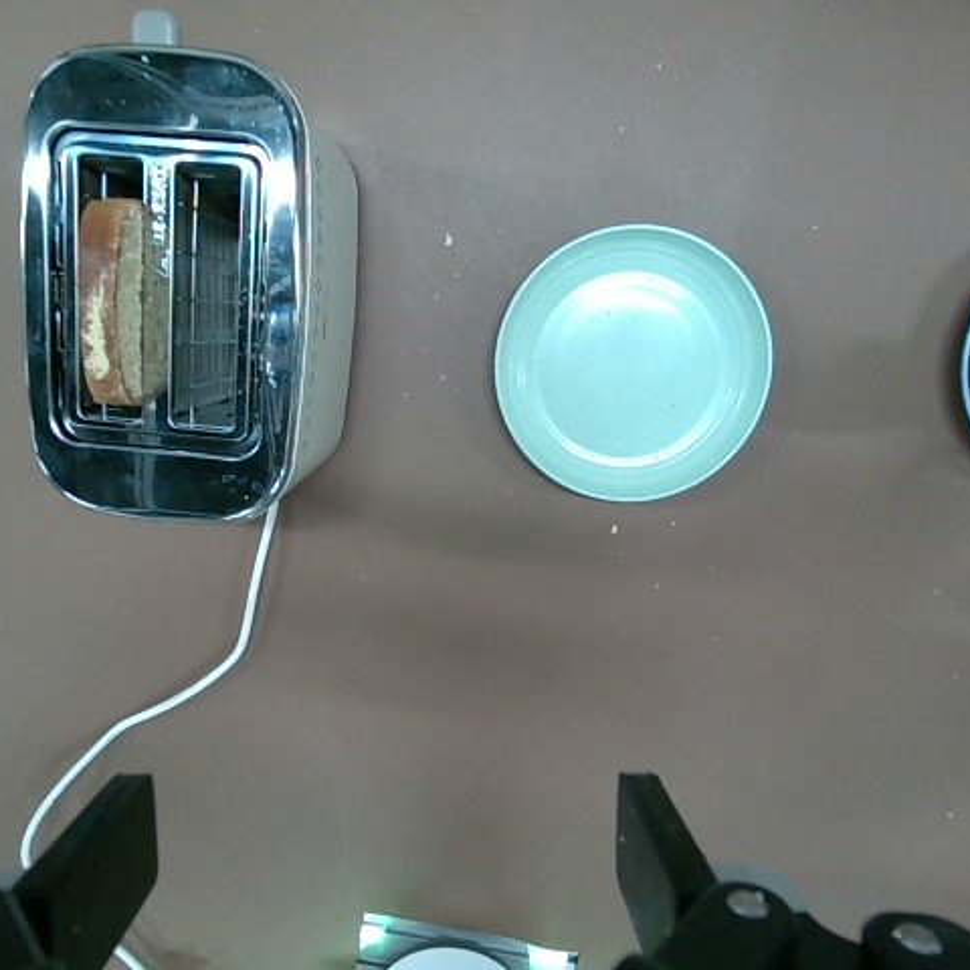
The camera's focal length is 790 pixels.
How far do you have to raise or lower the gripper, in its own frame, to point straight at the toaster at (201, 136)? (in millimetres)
up: 222
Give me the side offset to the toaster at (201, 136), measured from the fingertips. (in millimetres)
left: 111
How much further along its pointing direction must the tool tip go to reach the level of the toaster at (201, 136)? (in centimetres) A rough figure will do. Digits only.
25
